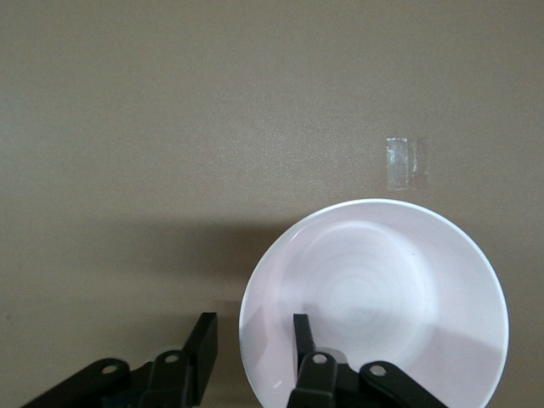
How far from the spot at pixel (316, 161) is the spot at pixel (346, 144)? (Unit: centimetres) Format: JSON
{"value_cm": 1.9}
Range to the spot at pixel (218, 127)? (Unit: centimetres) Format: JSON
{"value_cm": 18.8}
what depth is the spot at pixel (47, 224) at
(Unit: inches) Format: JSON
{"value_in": 7.6}
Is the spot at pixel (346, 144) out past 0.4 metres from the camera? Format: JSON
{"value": false}
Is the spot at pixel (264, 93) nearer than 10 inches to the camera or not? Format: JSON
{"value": true}
